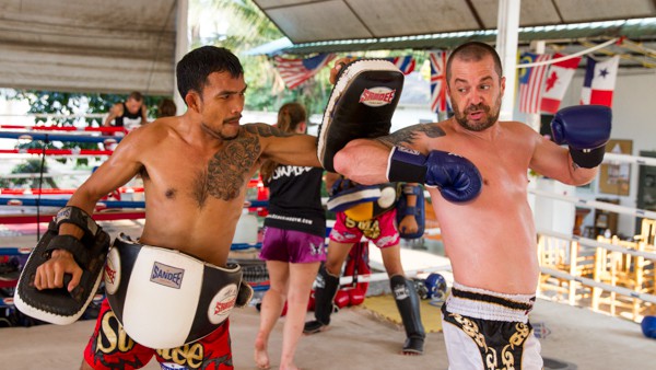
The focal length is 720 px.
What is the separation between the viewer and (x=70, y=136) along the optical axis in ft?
14.5

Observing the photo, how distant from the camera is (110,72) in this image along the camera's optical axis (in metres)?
6.26

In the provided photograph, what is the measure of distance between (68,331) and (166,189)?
2.32 m

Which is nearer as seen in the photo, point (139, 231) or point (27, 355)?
point (27, 355)

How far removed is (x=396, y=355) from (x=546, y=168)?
6.32ft

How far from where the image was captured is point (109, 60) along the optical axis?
6238mm

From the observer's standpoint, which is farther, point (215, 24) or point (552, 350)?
point (215, 24)

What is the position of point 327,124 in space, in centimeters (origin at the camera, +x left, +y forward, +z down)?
(0, 246, -21)

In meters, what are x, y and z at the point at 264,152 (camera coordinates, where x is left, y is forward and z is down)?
(0.23, 2.58, -0.12)

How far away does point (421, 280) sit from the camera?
5.52 m

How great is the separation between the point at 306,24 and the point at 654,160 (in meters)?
4.88

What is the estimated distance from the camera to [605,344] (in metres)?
4.40

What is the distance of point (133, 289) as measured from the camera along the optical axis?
7.44ft

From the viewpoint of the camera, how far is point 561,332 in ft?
15.2

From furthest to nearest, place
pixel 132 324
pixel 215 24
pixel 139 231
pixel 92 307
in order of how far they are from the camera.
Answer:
pixel 215 24 > pixel 139 231 > pixel 92 307 > pixel 132 324

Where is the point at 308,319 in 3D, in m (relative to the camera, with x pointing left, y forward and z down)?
(0.13, 4.83, 0.90)

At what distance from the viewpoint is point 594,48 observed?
6.39m

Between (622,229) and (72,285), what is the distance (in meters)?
12.3

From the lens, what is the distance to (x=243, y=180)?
8.18 feet

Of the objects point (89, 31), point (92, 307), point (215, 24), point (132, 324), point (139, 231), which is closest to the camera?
point (132, 324)

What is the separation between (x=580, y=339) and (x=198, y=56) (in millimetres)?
3214

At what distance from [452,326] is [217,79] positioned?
3.64 feet

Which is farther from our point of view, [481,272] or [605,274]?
[605,274]
